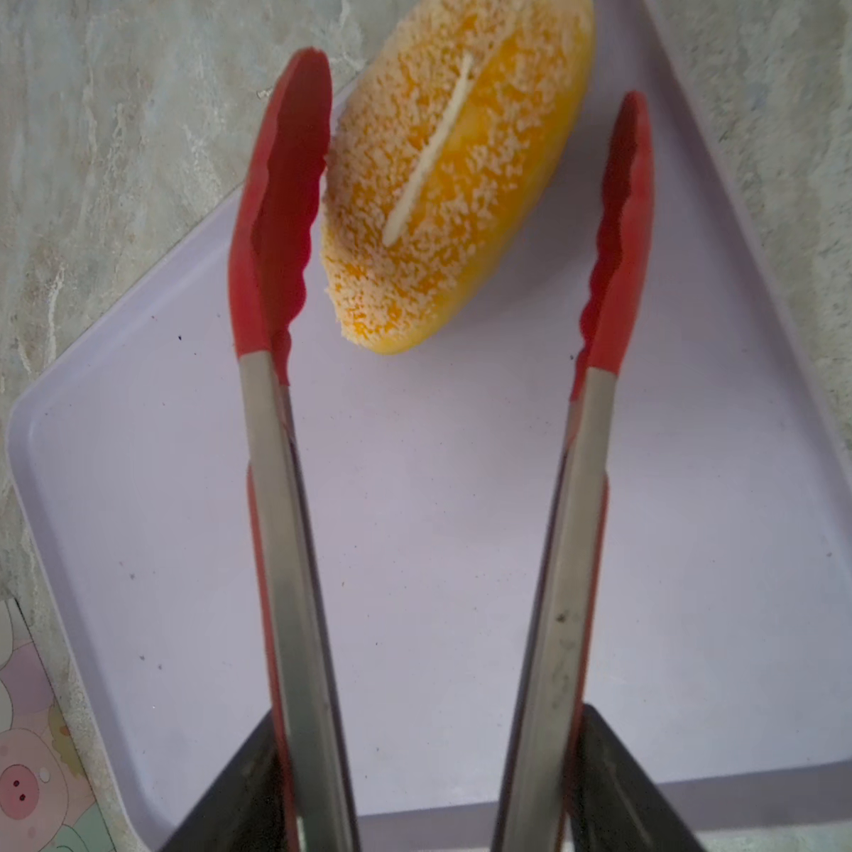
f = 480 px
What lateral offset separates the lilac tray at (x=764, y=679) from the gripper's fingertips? For the lilac tray at (x=764, y=679): 108 mm to the right.
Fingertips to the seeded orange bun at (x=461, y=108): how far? Approximately 127 mm.
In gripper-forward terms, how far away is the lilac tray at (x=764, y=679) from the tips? Still 43 mm.
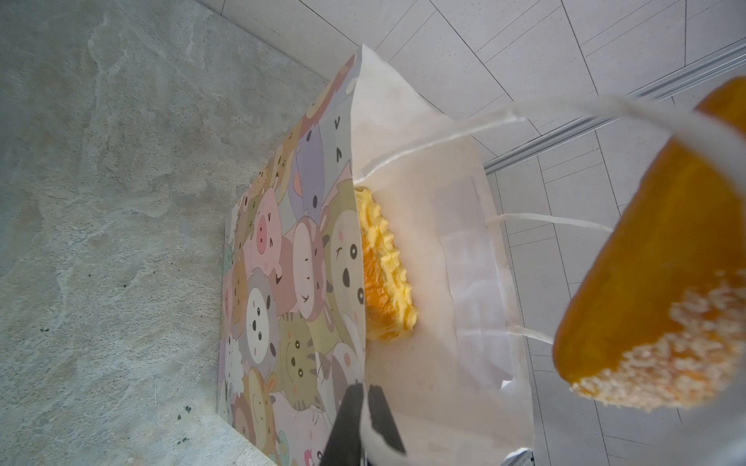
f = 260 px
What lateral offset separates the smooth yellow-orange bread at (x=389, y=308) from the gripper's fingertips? For the smooth yellow-orange bread at (x=389, y=308): 26 mm to the right.
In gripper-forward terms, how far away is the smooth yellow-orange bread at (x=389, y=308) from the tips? Still 117 mm.
